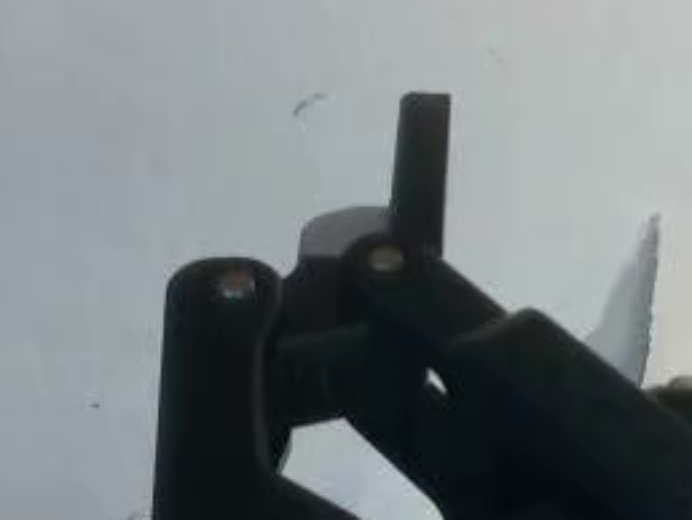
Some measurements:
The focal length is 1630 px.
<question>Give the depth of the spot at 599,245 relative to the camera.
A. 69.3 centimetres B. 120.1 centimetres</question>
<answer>A</answer>
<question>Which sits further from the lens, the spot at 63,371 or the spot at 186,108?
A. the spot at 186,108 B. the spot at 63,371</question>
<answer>B</answer>
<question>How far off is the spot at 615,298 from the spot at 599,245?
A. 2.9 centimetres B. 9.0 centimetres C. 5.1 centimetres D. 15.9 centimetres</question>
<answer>A</answer>
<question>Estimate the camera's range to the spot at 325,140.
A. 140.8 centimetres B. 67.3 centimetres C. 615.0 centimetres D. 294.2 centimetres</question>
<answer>B</answer>
